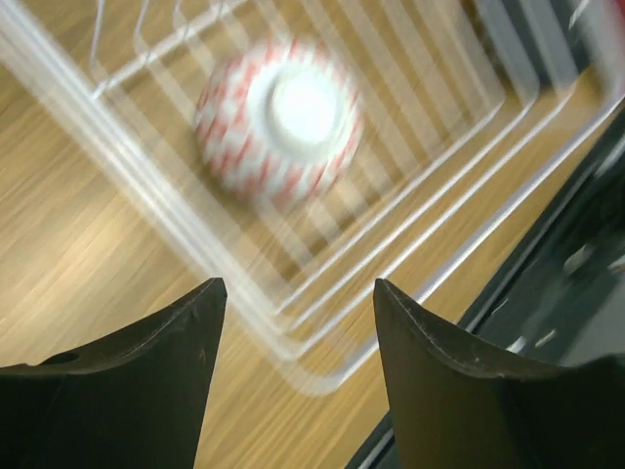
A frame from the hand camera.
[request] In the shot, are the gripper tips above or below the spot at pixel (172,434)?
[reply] above
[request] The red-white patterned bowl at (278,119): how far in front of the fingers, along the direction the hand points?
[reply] 4.6 inches
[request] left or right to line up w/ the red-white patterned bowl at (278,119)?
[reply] left
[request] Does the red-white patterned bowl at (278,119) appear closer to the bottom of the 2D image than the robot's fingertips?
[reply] no
